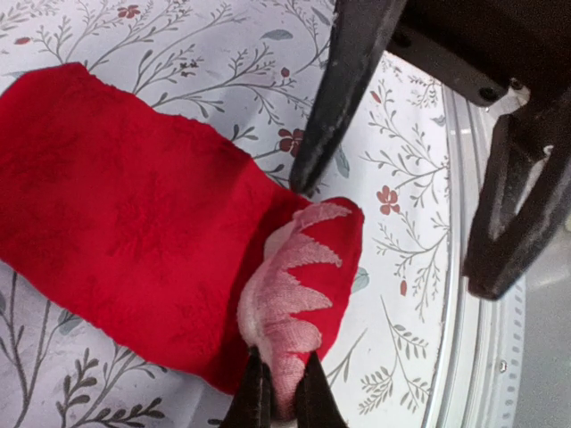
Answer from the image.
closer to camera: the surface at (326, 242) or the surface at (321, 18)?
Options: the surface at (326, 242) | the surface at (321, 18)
the surface at (326, 242)
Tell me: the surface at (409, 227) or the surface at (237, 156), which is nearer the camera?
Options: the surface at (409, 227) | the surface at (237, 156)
the surface at (237, 156)
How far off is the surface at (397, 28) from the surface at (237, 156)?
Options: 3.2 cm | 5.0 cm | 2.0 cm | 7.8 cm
7.8 cm
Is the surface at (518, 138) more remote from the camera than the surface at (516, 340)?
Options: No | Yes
No
